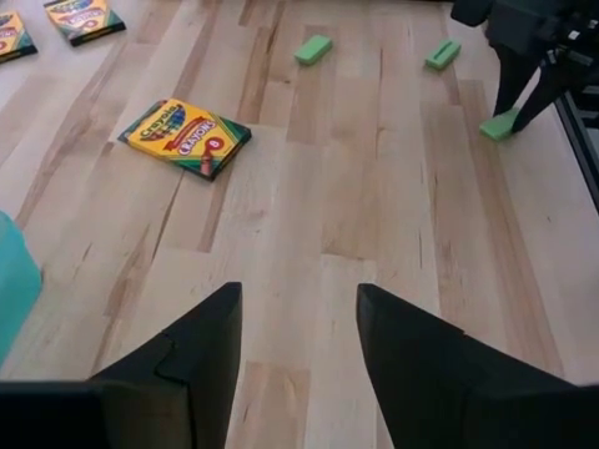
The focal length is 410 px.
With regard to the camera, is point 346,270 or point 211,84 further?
point 211,84

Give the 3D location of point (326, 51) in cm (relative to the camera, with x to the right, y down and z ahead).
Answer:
(3.1, -20.5, 48.4)

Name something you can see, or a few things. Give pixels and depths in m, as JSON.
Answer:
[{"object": "flat yellow crayon box", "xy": [186, 132], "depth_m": 0.380}]

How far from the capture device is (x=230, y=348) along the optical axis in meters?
0.086

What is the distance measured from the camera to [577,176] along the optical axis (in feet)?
1.277

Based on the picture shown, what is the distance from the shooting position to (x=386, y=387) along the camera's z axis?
0.088 meters

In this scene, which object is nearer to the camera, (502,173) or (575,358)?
(575,358)

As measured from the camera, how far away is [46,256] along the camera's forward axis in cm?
30.6

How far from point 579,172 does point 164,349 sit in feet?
1.422

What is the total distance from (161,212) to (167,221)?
0.011 meters

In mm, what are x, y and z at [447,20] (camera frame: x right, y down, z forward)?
(189, -263, 538)

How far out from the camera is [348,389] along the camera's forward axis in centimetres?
26.6

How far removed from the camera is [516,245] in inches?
13.43

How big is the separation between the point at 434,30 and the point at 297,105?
9.01 inches

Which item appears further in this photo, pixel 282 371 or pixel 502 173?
pixel 502 173

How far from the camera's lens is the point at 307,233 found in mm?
335

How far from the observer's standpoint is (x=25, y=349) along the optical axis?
0.864 ft

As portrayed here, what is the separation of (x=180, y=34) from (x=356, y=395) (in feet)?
1.509
